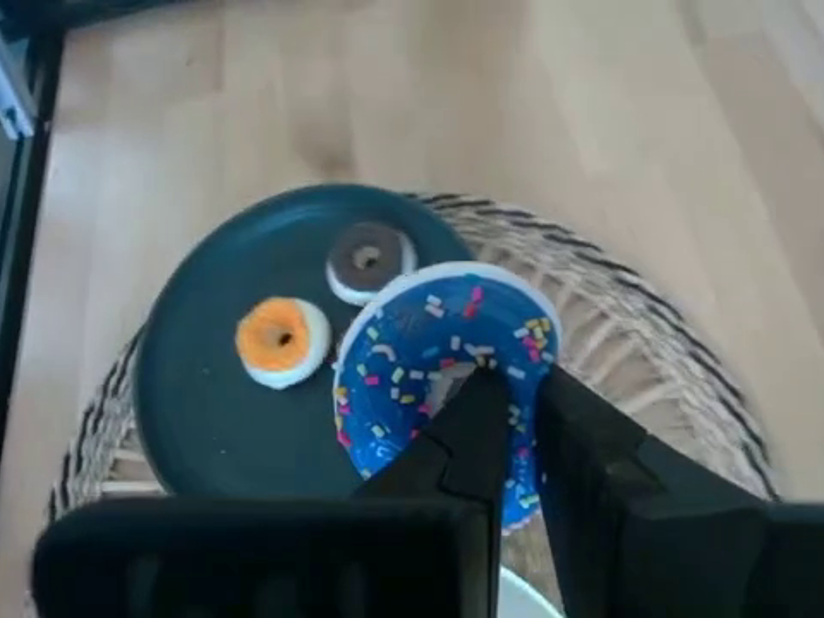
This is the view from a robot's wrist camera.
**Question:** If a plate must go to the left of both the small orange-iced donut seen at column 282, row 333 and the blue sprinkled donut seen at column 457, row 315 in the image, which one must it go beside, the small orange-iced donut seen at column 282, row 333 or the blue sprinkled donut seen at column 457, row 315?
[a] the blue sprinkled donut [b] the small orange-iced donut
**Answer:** b

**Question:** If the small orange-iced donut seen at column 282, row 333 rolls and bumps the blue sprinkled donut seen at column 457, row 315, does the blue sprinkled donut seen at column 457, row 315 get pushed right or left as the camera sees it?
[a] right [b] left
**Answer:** a

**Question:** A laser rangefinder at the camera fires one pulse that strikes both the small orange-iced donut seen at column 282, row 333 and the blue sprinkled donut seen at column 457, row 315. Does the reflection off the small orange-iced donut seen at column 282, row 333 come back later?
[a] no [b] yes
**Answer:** b

